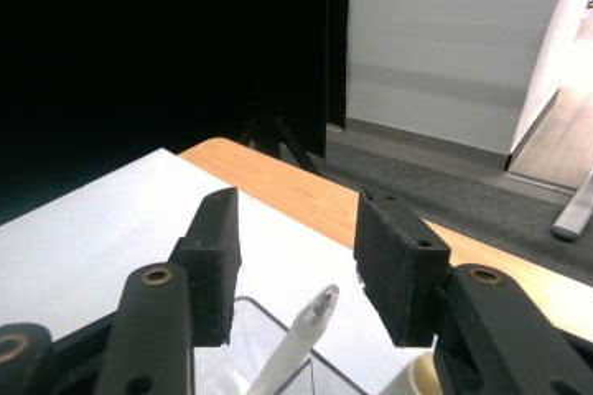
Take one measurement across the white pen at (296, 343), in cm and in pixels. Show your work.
True size: about 1.0 cm
Opposite edges: (285, 336), (309, 351)
Apparent size = sqrt((309 - 285)^2 + (351 - 336)^2) = 28 px
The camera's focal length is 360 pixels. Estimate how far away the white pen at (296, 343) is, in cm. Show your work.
Depth = focal length * true size / apparent size = 360 * 1.0 / 28 = 12.9 cm
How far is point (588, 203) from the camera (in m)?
1.185
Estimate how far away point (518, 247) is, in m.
1.135
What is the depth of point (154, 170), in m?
0.481
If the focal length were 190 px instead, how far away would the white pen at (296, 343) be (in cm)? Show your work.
Depth = focal length * true size / apparent size = 190 * 1.0 / 28 = 6.8 cm
